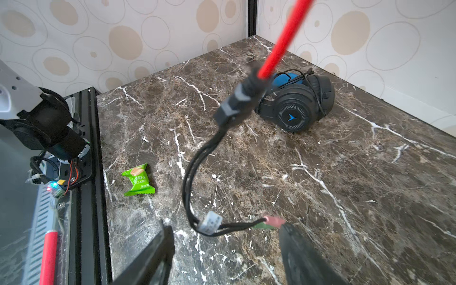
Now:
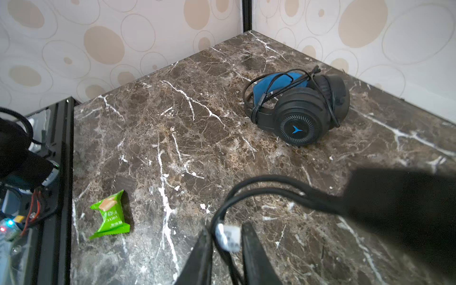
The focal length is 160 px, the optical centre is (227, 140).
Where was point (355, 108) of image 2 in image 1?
[341, 105]
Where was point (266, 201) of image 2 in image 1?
[265, 173]
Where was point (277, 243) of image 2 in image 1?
[273, 202]
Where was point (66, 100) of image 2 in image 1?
[88, 89]
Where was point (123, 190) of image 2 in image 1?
[146, 163]
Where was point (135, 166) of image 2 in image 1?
[155, 145]
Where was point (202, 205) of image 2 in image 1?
[213, 175]
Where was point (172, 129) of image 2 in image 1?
[186, 116]
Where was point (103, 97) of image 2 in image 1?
[122, 88]
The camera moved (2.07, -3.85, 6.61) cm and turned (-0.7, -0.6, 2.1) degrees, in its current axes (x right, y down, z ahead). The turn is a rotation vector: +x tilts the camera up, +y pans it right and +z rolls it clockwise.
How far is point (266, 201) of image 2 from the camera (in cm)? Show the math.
Match in image 1: (265, 173)
Lens distortion: small
Without the rotation = (265, 173) rotated by (0.7, 0.6, -2.1) degrees = (268, 170)
Disparity in y = 170 - 201 = -31 px
Pixels from centre = 170 - 140 = 30 px
Depth = (focal length * move down - pixels from centre * move ahead) / disparity = (160 * (-3.85) - 30 * 6.61) / (-31) = (-616 - 198.3) / (-31) = -814.3 / (-31) = 26.3 cm
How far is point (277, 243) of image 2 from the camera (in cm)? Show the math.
Match in image 1: (273, 202)
Lens distortion: small, but non-square pixels can throw off triangulation
Depth by eye ≈ 23.6 cm
